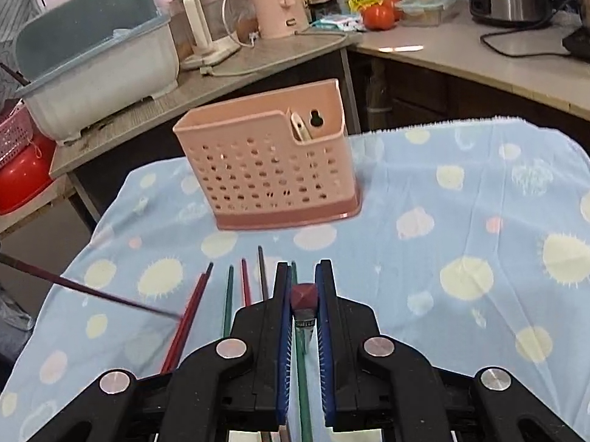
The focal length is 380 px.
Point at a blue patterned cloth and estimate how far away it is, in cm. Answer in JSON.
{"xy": [485, 246], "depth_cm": 34.0}
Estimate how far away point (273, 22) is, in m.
1.036
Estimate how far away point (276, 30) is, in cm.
104.6
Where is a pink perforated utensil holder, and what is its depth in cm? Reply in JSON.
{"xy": [259, 178], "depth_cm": 41.9}
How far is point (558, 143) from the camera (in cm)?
40.3
